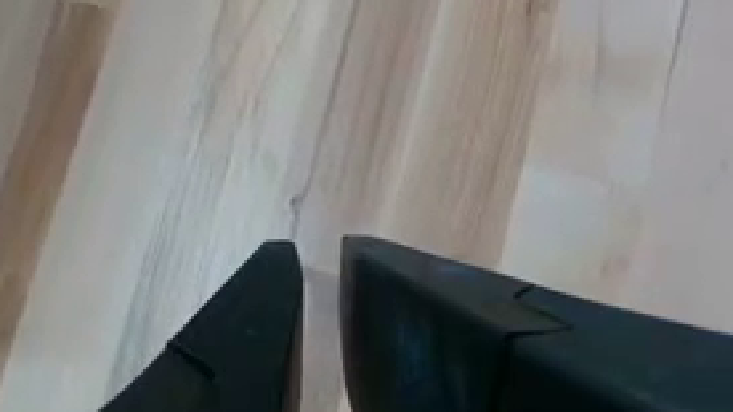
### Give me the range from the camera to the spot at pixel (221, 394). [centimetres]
6.5 cm or so.

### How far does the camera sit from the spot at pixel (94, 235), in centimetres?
About 34.2 cm.

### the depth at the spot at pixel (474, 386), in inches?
2.6 in from the camera.

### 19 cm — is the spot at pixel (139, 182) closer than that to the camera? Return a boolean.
false

